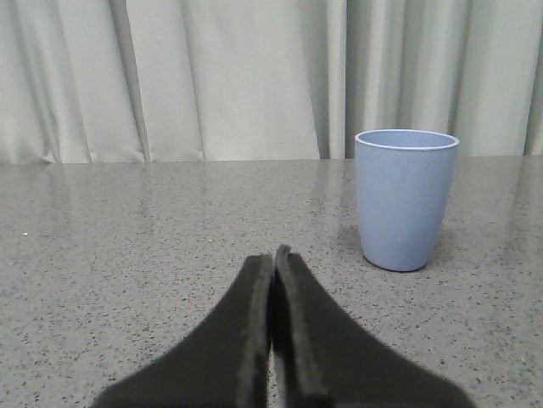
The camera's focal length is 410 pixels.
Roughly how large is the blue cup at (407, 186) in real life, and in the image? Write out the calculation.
Real span ≈ 12.1 cm
Opposite edges: (407, 129), (407, 271)
Span in the image = 271 - 129 = 142 px
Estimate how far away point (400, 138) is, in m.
0.365
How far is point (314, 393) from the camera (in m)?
0.058
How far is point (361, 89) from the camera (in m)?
0.688
